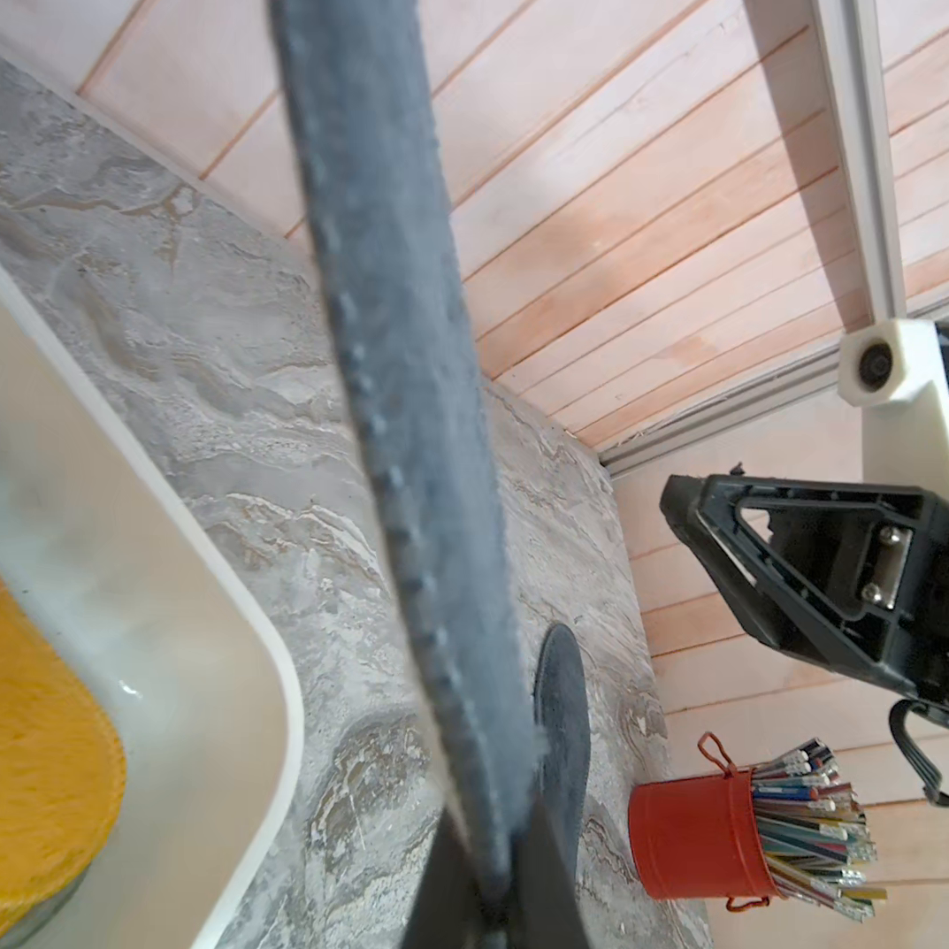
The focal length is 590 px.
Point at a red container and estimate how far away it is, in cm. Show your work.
Location: (697, 850)
Edges: (631, 841), (753, 815)
Size in pixels = √((753 - 631)² + (841 - 815)²) = 125 px
True size ≈ 11.0 cm
Distance from the camera = focal length × true size / size in pixels = 590 × 11.0 / 125 = 51.9 cm
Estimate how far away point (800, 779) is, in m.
0.48
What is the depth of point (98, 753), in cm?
21.3
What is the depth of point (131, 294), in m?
0.31
